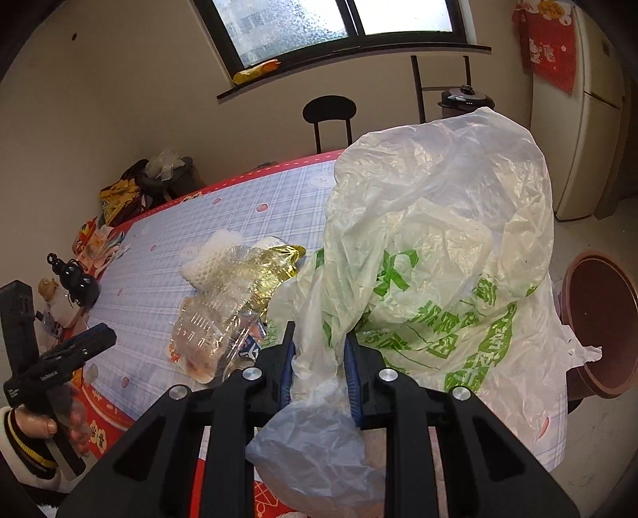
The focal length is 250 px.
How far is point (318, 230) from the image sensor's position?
0.397 meters

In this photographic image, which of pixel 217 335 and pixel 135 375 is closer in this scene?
pixel 217 335

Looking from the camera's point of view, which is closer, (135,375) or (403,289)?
(403,289)

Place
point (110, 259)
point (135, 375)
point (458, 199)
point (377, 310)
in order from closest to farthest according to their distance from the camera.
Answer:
point (377, 310) < point (458, 199) < point (135, 375) < point (110, 259)

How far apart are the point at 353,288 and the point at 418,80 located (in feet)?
4.657

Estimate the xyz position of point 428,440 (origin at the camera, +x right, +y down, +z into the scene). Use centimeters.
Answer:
(2.9, 4.6, 4.7)

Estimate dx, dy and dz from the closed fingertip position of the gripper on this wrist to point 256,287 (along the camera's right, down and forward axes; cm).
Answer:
(-7.7, -0.8, 16.7)

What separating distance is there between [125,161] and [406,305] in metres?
1.807

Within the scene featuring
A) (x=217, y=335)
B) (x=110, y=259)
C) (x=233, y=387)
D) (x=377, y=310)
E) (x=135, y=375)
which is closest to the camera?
(x=233, y=387)

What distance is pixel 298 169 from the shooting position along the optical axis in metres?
0.546

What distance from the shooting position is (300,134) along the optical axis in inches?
48.56

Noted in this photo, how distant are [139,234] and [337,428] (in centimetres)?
87.2

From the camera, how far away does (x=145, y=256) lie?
558mm

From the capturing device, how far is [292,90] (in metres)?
1.033

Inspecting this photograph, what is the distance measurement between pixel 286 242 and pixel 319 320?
30.7 cm

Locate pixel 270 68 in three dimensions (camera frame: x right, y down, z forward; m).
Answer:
(-0.237, -0.983, 0.918)

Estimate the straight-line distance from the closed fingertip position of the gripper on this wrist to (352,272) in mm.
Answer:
38

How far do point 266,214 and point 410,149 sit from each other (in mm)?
358

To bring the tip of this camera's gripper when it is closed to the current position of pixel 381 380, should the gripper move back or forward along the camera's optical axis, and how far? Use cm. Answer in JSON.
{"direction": "back", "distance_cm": 5.7}

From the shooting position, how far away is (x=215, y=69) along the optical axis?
34.85 inches

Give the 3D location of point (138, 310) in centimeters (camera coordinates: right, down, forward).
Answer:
(-39.4, 10.1, 42.7)

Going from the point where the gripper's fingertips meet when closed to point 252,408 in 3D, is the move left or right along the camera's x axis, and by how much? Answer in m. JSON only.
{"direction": "left", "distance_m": 0.021}

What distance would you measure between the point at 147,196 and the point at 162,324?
1031mm

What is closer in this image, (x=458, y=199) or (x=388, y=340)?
(x=388, y=340)

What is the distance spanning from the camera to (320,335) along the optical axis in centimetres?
10.3

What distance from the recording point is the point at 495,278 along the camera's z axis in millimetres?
131

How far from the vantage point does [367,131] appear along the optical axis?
1233mm
